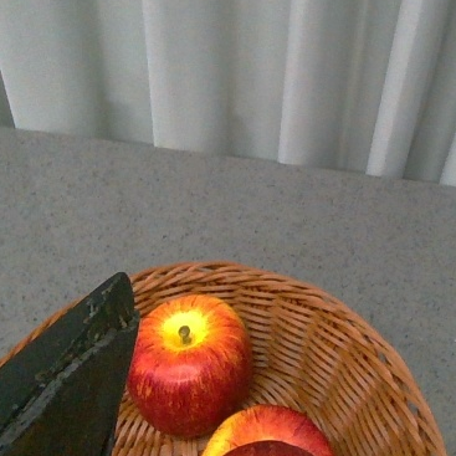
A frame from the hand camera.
<question>What's the distance between the gripper's fingertips and the apple basket at (388, 393) (inches)? Tell me briefly.</question>
<answer>Estimated at 7.8 in.</answer>
